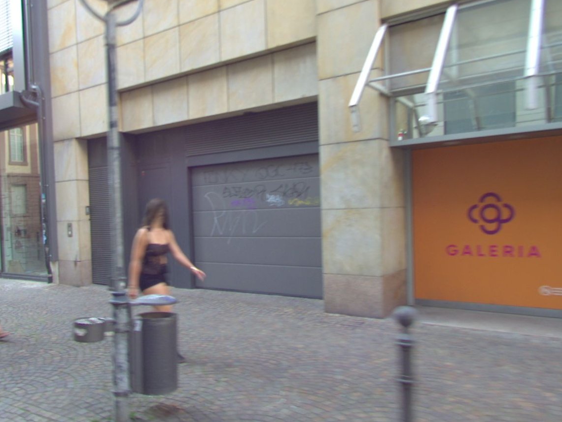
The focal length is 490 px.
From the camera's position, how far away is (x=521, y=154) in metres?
6.96

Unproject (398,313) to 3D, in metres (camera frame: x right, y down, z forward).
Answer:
(1.62, 1.40, 7.24)

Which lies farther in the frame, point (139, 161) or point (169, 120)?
point (139, 161)

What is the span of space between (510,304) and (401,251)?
4.88ft

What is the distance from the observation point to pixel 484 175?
23.4 feet

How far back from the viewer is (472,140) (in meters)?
7.20

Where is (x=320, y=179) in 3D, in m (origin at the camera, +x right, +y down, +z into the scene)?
(0.60, -0.48, 8.03)

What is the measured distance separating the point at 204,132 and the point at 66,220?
373cm

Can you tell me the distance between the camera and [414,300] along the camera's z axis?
7569mm

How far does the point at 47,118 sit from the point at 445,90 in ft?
27.3

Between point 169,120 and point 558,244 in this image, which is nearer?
point 558,244

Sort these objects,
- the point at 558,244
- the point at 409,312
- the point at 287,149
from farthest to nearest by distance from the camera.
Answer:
the point at 287,149
the point at 409,312
the point at 558,244

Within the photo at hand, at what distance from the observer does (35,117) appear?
10.6 m

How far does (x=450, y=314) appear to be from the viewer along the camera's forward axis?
7.29m

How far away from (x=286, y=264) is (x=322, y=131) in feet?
7.79

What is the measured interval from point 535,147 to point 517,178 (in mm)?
420

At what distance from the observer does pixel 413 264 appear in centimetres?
756

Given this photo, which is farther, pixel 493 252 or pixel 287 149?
pixel 287 149

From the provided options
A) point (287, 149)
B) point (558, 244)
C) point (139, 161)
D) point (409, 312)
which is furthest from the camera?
point (139, 161)

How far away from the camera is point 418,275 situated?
7583mm

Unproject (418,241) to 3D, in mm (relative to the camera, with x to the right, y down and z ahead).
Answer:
(1972, 438, 7602)

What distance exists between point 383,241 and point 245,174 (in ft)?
9.64

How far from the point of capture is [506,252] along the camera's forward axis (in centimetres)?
706
